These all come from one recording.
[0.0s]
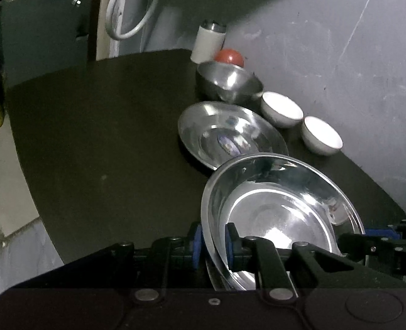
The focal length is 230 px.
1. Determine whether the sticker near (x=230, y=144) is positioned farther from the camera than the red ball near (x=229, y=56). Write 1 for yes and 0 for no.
0
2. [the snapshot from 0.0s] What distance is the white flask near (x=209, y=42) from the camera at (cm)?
49
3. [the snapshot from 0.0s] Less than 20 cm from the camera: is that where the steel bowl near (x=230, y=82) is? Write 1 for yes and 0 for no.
0
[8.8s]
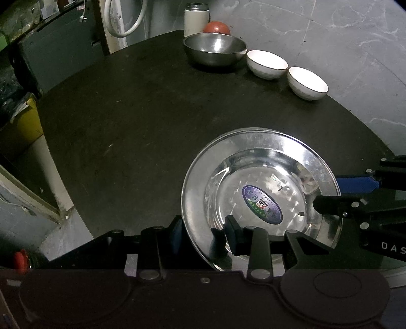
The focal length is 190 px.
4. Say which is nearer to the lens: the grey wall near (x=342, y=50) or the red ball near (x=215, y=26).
grey wall
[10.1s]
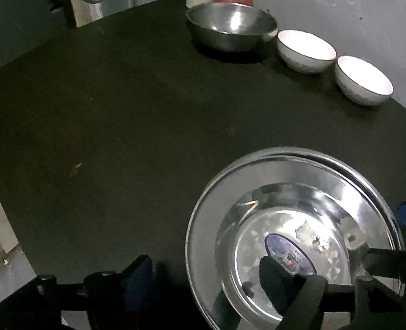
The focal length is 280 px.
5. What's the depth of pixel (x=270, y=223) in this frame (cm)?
21
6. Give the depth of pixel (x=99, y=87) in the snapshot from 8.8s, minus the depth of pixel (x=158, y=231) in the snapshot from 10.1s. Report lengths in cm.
10
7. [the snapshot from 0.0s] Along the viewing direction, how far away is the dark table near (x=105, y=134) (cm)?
29
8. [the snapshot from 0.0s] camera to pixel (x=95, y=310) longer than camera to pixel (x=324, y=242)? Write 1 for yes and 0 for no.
0
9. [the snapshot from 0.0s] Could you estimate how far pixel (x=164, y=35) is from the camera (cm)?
65
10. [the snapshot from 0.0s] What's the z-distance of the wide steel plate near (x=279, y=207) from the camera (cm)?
20
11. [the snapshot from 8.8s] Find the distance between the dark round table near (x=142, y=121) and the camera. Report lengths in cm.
26
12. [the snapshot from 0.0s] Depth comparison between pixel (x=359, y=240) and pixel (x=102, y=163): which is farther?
pixel (x=102, y=163)
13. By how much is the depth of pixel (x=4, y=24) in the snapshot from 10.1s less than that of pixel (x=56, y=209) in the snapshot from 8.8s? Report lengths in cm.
15
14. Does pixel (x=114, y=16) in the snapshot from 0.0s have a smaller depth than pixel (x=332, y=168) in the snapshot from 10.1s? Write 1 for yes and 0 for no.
0
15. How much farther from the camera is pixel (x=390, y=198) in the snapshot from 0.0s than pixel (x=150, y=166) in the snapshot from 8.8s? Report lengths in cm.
14
